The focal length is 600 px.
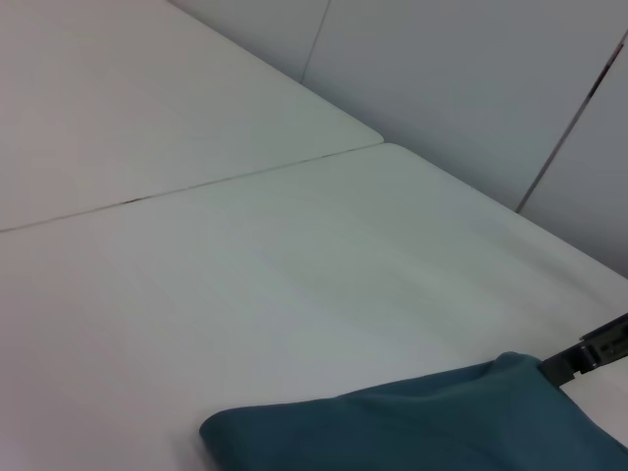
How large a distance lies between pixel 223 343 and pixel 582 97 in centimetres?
57.7

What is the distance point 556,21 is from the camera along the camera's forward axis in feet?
2.389

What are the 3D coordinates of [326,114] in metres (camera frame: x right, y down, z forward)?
(0.027, -0.179, 0.850)

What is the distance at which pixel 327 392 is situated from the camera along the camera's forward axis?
0.379 m

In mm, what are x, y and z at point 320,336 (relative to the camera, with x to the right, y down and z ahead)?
(9, 68, 423)

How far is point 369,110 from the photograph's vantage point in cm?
89.9

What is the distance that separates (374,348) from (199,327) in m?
0.129

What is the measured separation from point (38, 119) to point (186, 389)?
12.91 inches

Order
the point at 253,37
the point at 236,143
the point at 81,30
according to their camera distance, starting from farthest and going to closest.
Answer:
the point at 253,37 > the point at 81,30 > the point at 236,143

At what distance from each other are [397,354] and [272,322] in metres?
0.097

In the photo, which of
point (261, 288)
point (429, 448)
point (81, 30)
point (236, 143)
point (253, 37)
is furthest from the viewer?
point (253, 37)

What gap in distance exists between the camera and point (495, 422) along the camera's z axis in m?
0.395

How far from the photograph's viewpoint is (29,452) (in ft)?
0.908

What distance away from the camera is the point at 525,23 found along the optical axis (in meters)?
0.748

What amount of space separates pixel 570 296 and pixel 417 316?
0.743 ft

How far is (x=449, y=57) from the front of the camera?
2.663ft

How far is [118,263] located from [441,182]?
48.7 centimetres

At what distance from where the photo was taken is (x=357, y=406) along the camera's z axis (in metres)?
0.373

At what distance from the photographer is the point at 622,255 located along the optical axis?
0.753m

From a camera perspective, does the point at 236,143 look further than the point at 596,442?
Yes

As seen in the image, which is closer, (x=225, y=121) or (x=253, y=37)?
(x=225, y=121)

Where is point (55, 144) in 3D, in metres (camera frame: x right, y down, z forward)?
(-0.215, -0.081, 0.515)

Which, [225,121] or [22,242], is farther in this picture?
[225,121]
